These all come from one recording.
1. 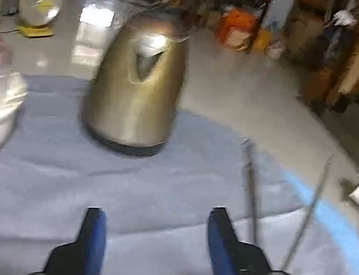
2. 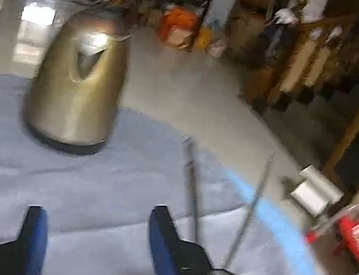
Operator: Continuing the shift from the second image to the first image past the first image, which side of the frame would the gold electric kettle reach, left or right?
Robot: right
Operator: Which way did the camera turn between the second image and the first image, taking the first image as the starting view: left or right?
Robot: right
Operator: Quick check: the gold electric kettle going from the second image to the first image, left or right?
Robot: right
